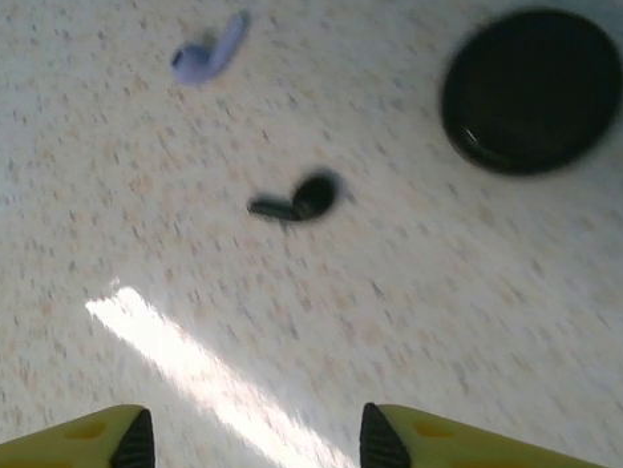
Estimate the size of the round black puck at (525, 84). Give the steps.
Actual span ≈ 4.6 cm
Edges: (475, 35), (588, 147)
Apparent span = √((588 − 475)² + (147 − 35)²) = 159 px
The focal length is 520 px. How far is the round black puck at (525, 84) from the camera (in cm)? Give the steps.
Distance from the camera = focal length × actual span / apparent span = 520 × 4.6 / 159 = 15.0 cm
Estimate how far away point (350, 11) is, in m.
0.180
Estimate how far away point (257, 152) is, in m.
0.194
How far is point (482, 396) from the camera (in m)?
0.175
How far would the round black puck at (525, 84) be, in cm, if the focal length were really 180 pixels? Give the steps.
Distance from the camera = focal length × actual span / apparent span = 180 × 4.6 / 159 = 5.2 cm
